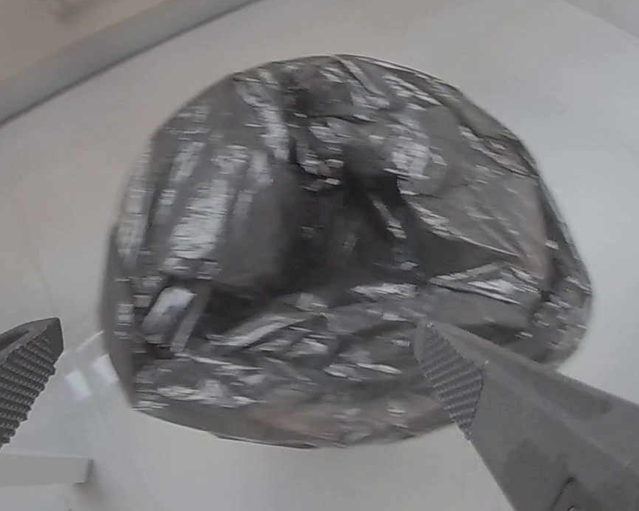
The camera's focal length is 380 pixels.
Input: Give the depth of pixel (556,69) relative to the camera. Answer in a sentence.
Output: Pixel (556,69) lies at roughly 67.0 cm from the camera.
Input: Checking: how far is pixel (257,133) from my camera right now? Answer in a sentence.
Output: The camera depth at pixel (257,133) is 20.3 cm.
Input: How far away does pixel (513,162) sit from the point where this was shot? Answer in a sentence.
Output: Pixel (513,162) has a depth from the camera of 20.9 cm.
Input: Depth-wise, pixel (578,69) or pixel (442,300): which comes first? Answer in a sentence.
Output: The nearer to the camera, of pixel (578,69) and pixel (442,300), is pixel (442,300).
Input: How far away from the viewer does pixel (235,431) sit? Answer in a sentence.
Output: The camera sees pixel (235,431) at a depth of 14.9 cm.
Input: Pixel (337,470) is how far from the camera? Answer in a sentence.
Output: The distance between the lens and pixel (337,470) is 36.6 cm.
Input: Taking depth into account, what's the distance between pixel (442,300) and pixel (578,69)? Answer in a sentence.
Output: The 3D distance between pixel (442,300) and pixel (578,69) comes to 77.7 cm.
